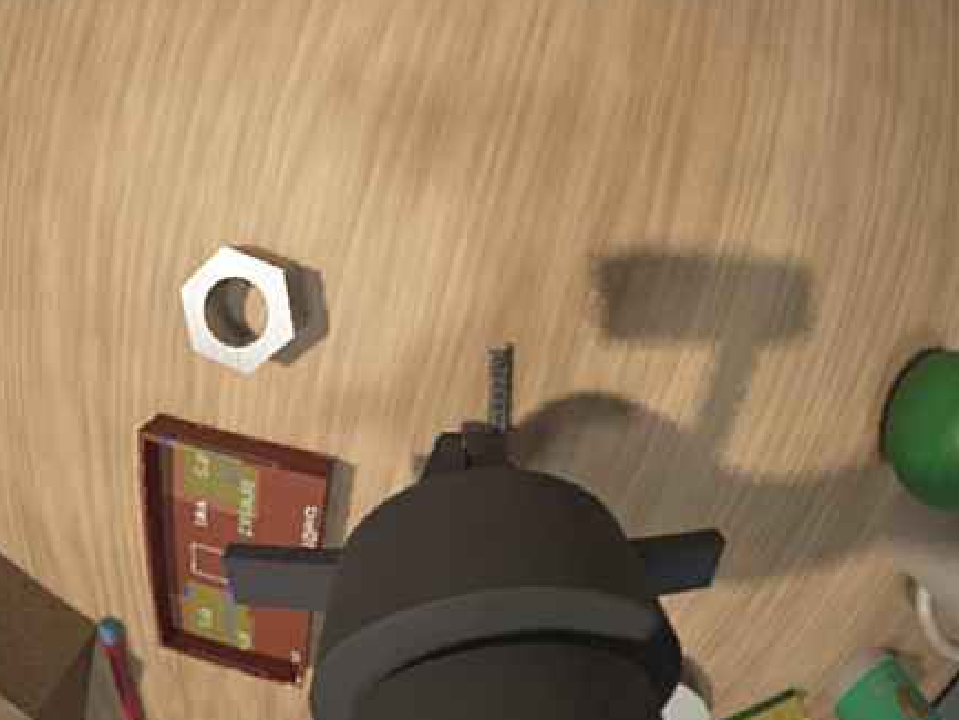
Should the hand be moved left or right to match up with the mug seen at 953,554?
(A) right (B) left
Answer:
A
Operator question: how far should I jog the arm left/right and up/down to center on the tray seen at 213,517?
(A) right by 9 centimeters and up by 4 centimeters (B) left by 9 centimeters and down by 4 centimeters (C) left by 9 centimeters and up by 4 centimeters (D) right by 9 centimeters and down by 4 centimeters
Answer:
B
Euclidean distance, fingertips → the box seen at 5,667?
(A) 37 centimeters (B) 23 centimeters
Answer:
B
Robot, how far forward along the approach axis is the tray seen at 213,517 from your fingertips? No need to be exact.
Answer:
1 centimeter
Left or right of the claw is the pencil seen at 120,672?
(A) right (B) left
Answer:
B
